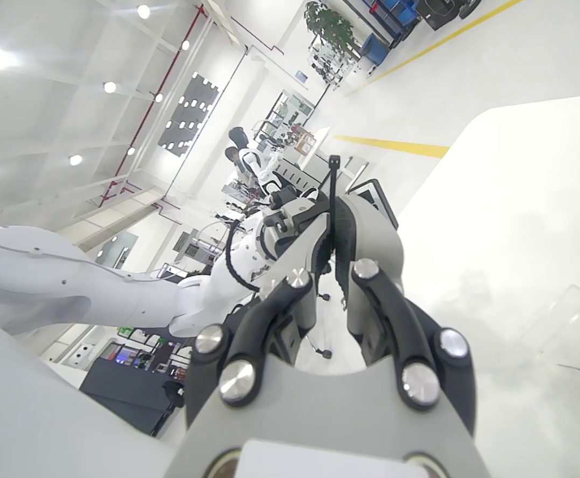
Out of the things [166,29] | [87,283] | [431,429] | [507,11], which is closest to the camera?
[431,429]

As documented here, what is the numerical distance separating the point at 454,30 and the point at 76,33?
19.007 ft

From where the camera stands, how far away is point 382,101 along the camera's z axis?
10.642 ft

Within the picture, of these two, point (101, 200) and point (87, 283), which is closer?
point (87, 283)

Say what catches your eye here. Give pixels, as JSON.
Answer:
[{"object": "black zip tie", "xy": [334, 182]}]

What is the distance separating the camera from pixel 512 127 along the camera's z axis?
40.0 cm

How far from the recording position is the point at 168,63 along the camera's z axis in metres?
6.065

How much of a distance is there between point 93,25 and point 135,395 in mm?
5944

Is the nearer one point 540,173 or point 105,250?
point 540,173

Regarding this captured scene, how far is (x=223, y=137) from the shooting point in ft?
21.607

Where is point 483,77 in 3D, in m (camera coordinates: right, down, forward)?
(1.477, -1.237, 1.488)

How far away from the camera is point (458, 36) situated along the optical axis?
207.6 cm

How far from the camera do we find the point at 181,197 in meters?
7.225

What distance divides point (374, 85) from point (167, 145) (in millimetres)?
5517

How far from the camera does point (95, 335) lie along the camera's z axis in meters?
5.397

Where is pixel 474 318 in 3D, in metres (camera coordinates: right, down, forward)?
(0.272, 0.117, 0.328)

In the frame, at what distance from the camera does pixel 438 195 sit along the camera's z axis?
19.83 inches

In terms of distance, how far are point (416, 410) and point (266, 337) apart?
0.043 meters
